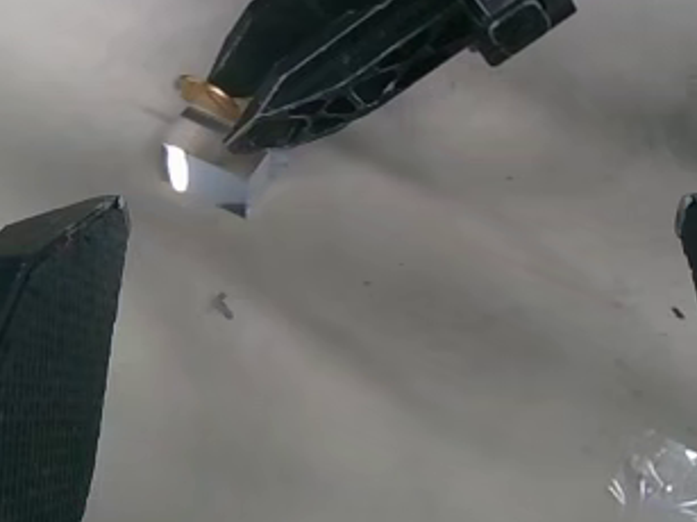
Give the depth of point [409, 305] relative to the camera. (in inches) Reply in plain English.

Point [409, 305] is at a depth of 10.0 inches.

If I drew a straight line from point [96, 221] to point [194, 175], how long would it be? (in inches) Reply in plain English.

The actual distance between point [96, 221] and point [194, 175] is close to 6.8 inches.

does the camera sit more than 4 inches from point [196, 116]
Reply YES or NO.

YES

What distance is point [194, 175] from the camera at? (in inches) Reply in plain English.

From the lens, point [194, 175] is about 10.3 inches away.

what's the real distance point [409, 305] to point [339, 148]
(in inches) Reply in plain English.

The actual distance between point [409, 305] and point [339, 148] is close to 2.3 inches.

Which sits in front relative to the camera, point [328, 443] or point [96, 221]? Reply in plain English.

Of the two, point [328, 443] and point [96, 221], the one nearest the camera is point [96, 221].

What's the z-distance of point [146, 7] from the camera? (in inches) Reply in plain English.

The distance between the lens and point [146, 7] is 12.2 inches.

